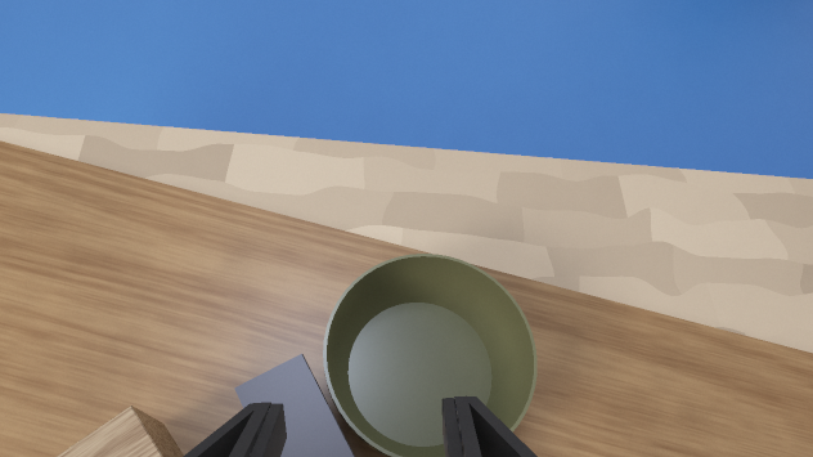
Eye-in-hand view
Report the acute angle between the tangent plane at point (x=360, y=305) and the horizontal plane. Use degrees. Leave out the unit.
70
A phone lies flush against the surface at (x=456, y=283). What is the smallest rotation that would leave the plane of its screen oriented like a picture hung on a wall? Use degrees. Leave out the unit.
15
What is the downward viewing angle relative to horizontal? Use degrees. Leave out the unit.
60
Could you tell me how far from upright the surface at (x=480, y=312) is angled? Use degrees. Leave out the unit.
24
